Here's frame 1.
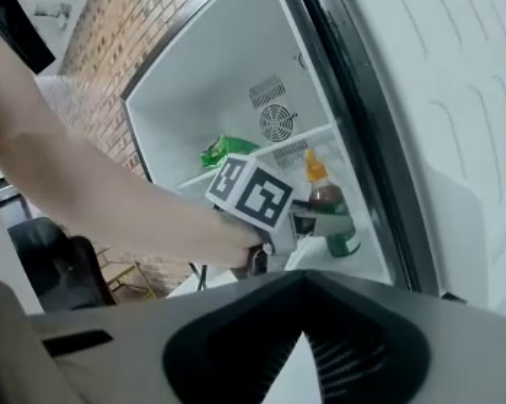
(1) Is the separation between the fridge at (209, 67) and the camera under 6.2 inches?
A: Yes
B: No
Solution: B
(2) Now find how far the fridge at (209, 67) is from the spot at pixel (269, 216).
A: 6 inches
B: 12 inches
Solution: B
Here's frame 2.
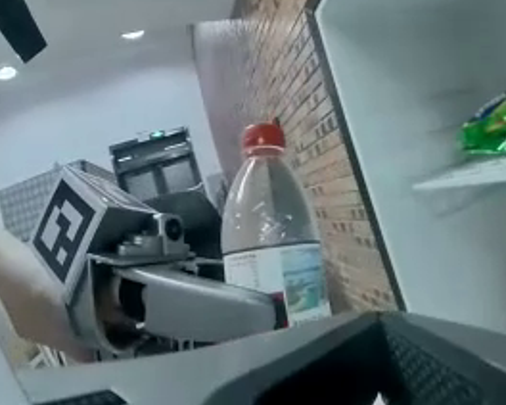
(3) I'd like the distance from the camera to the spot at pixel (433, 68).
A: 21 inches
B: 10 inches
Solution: B
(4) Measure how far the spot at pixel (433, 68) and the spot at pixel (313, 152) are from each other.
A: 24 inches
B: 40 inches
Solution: B
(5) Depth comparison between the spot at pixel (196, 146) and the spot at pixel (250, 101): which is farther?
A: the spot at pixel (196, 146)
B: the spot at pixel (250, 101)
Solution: A
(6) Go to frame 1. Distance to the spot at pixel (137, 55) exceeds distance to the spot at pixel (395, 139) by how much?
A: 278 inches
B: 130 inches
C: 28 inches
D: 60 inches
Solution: C
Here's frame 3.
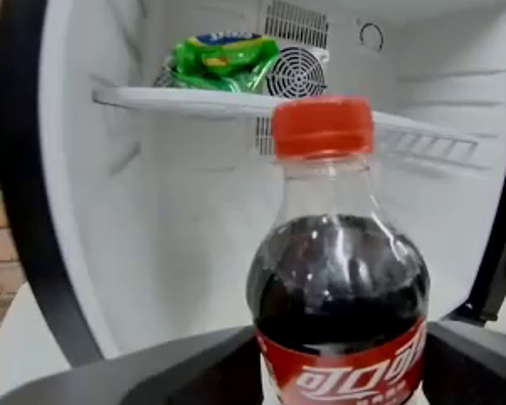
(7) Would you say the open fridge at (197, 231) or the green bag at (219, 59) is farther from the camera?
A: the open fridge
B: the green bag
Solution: A
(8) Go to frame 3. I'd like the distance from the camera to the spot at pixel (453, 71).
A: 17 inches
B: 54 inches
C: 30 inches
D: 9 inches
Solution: D
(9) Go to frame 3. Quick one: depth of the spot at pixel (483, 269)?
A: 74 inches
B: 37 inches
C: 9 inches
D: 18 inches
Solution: C
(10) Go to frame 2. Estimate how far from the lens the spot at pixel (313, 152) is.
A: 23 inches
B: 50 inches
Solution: B
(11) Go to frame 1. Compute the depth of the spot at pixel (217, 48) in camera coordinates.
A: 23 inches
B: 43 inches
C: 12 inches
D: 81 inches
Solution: C
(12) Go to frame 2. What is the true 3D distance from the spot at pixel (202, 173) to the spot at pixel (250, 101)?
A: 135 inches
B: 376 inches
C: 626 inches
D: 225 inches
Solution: A
